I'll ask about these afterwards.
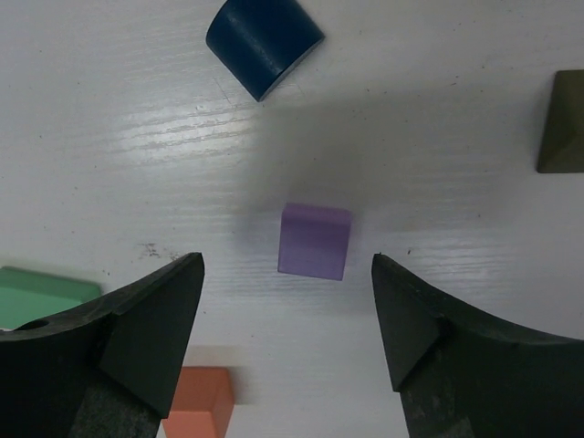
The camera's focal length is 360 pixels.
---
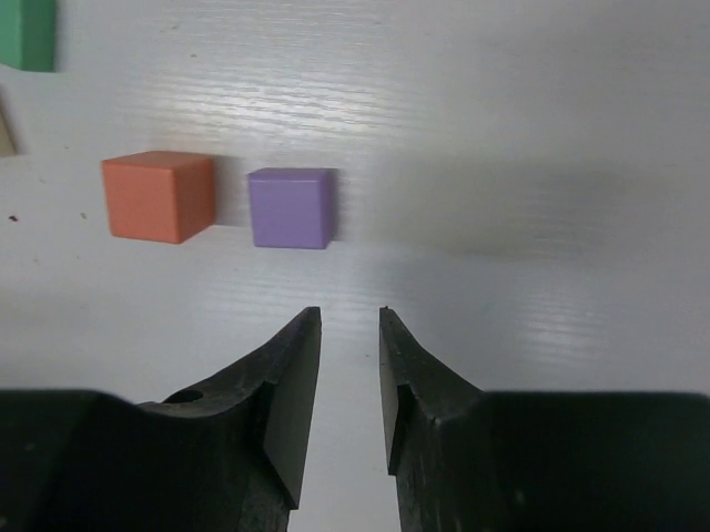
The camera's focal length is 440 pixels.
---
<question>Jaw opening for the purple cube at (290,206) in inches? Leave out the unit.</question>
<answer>1.4</answer>
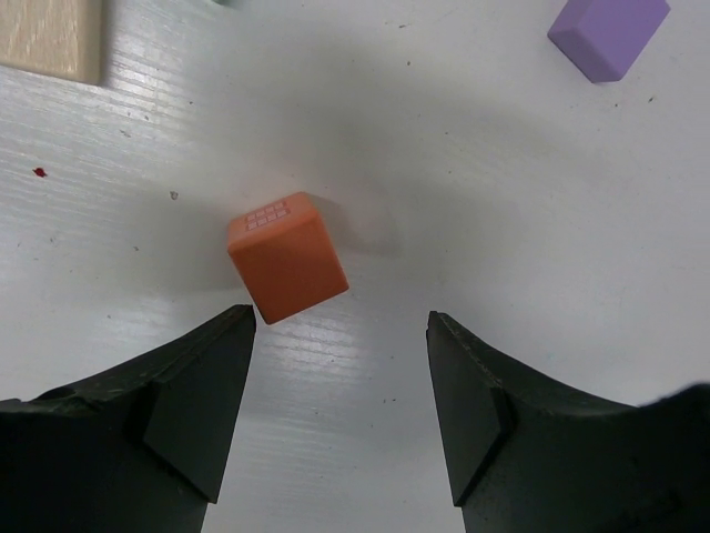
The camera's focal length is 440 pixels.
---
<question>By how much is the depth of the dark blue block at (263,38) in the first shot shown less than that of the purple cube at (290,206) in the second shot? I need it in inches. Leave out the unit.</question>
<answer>1.6</answer>
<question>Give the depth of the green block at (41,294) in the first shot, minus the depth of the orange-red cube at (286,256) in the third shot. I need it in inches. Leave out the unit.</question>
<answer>1.9</answer>
